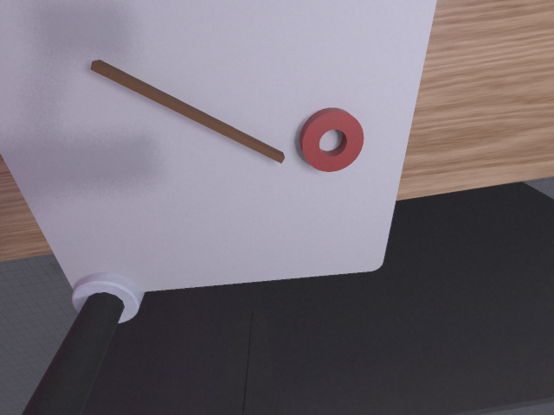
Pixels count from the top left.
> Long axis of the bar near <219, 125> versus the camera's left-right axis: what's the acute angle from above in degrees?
29
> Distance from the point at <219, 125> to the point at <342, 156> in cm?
14
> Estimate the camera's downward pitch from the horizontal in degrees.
58
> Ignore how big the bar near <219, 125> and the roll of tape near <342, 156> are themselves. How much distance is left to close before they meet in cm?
2
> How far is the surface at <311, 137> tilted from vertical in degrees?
90
